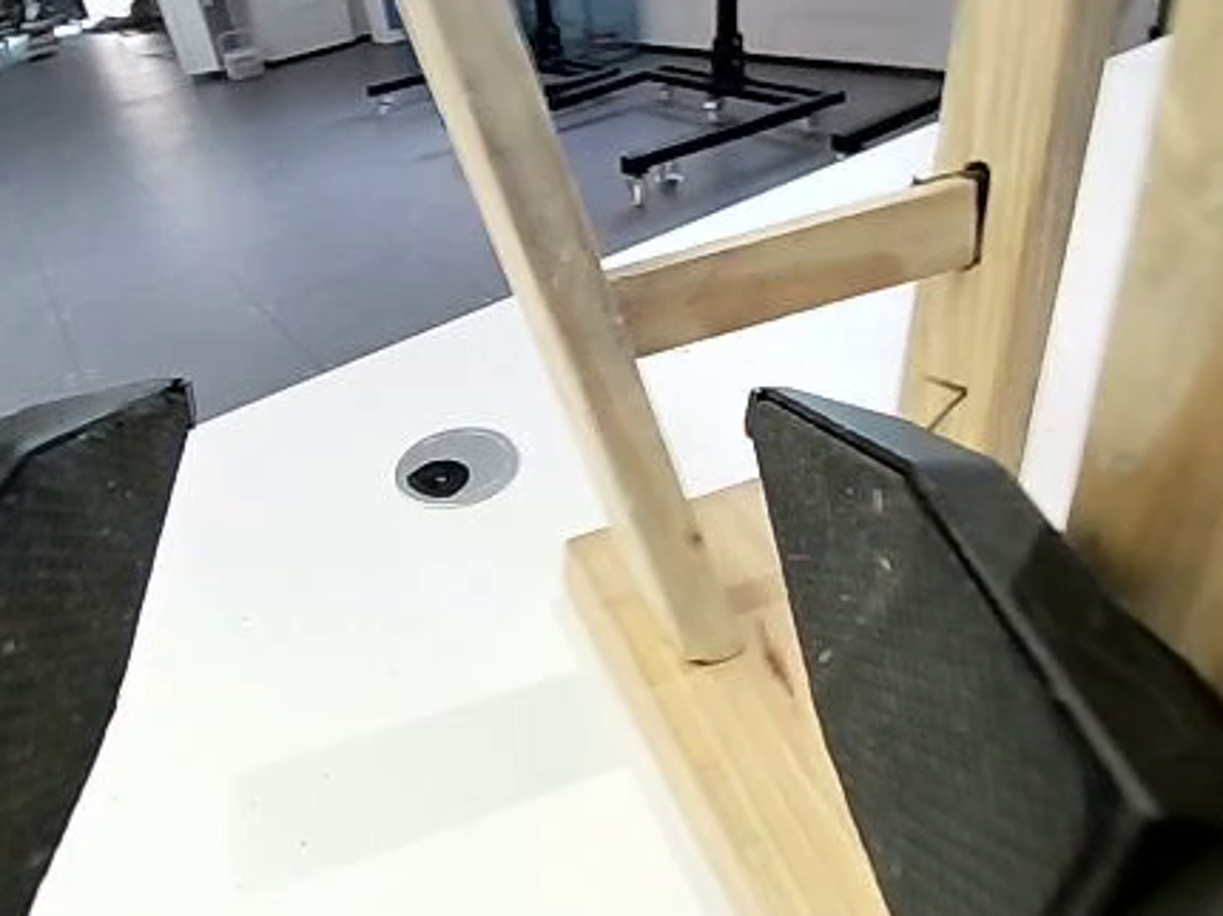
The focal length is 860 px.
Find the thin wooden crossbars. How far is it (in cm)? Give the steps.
Location: (792, 260)
Opposite edges: (621, 315), (975, 219)
Span in the image = sqrt((975 - 621)**2 + (315 - 219)**2) = 367 px
Real span ~ 9.1 cm
Depth = focal length * real span / span in the image = 860 * 9.1 / 367 = 21.3 cm
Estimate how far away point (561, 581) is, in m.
0.315
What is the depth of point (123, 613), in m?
0.086
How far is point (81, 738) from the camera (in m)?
0.077
